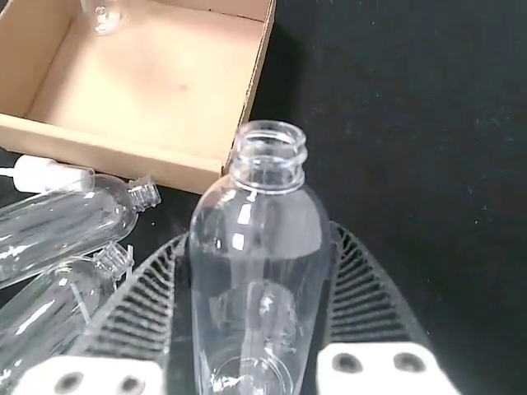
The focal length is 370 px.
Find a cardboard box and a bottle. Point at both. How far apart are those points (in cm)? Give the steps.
Cardboard box: at (151, 98), depth ≈ 26.8 cm
Bottle: at (46, 228), depth ≈ 21.6 cm
Offset across the image ≈ 9.9 cm
Depth offset = 26.8 - 21.6 = 5.2 cm
Total distance = √(offset across the image² + depth offset²) = √(9.9² + 5.2²) = 11.2 cm
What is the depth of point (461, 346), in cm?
21.1
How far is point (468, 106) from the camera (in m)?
0.263
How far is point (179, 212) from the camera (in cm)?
23.8
